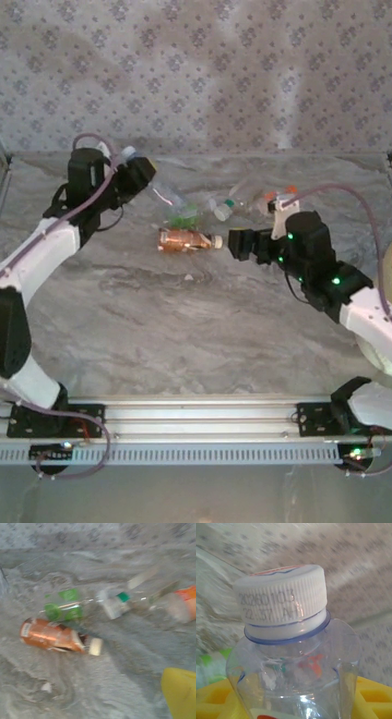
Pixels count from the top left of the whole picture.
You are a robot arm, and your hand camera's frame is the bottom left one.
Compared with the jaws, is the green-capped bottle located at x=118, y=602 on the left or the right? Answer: right
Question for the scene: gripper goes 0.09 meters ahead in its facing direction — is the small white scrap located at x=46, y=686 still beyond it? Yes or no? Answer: Yes
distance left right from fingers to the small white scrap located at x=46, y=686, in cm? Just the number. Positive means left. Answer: 5.2
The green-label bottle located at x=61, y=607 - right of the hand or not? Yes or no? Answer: No
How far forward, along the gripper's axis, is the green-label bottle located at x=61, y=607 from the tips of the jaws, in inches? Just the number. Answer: 10.6
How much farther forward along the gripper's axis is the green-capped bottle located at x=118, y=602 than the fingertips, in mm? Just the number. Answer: 248
